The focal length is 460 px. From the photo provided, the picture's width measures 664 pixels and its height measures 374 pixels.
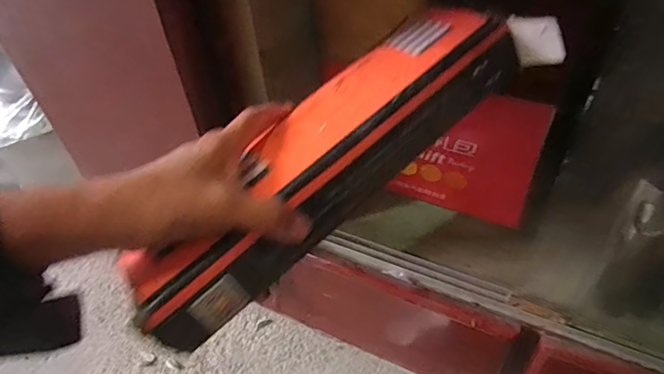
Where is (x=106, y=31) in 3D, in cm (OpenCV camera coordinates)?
(-21.5, -14.8, 43.6)

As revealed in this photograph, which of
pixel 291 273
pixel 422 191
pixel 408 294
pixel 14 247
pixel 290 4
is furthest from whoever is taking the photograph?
pixel 291 273

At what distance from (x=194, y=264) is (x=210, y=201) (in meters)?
0.042

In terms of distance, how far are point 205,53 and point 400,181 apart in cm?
27.8

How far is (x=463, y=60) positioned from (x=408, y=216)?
0.272m

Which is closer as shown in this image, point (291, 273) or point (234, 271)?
point (234, 271)

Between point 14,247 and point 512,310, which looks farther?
point 512,310

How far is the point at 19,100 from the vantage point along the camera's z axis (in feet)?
2.215

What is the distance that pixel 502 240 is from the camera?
0.521m

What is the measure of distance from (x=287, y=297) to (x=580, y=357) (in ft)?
1.382

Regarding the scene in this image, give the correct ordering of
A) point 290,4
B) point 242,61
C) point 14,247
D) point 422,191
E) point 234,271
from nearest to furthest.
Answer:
point 14,247
point 234,271
point 242,61
point 290,4
point 422,191

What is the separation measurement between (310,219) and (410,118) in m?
0.094

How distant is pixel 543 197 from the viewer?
1.734 feet

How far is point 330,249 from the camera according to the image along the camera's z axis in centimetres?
51.1

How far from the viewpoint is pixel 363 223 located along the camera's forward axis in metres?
0.550

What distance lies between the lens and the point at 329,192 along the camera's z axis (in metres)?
0.284

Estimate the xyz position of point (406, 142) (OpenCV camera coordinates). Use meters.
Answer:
(0.049, -0.029, 0.301)

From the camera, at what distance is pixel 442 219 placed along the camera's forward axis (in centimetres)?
55.0

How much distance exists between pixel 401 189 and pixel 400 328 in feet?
0.763

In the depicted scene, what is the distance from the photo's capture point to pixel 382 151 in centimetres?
29.4

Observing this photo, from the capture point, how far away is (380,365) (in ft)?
2.164

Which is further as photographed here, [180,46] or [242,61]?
[242,61]

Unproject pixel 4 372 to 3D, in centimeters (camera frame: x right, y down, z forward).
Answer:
(-49.4, 27.9, 69.5)
